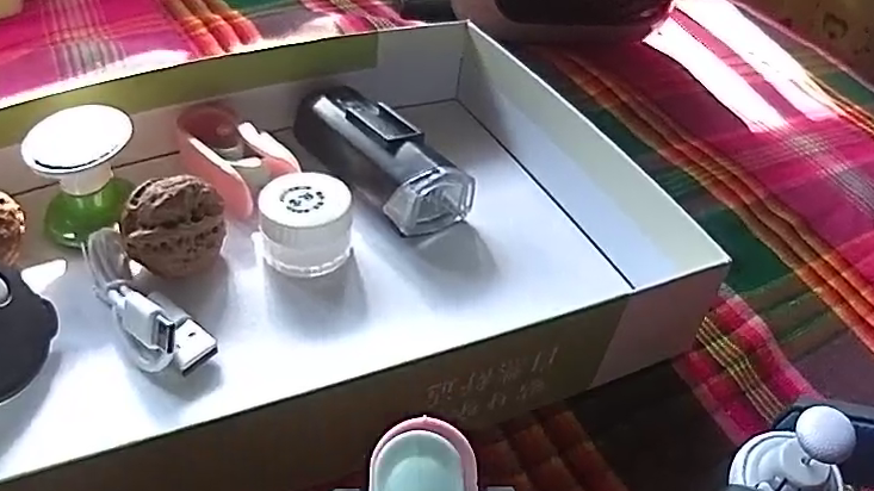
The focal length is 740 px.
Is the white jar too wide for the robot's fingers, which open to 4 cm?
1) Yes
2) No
2

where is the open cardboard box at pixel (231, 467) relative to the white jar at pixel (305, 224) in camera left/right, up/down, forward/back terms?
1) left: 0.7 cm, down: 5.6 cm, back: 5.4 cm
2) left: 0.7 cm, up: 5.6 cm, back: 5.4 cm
1

